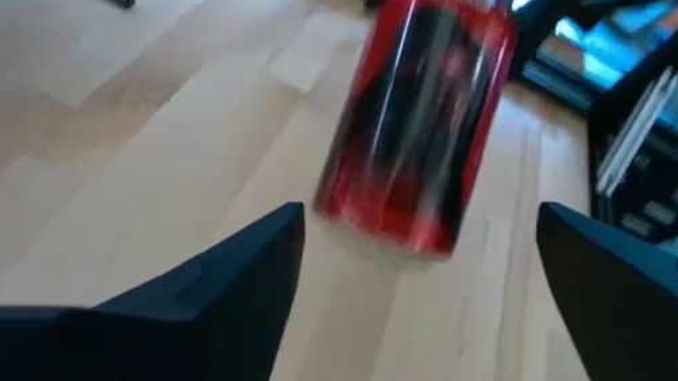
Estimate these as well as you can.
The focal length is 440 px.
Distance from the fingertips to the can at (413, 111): sixty-five millimetres.
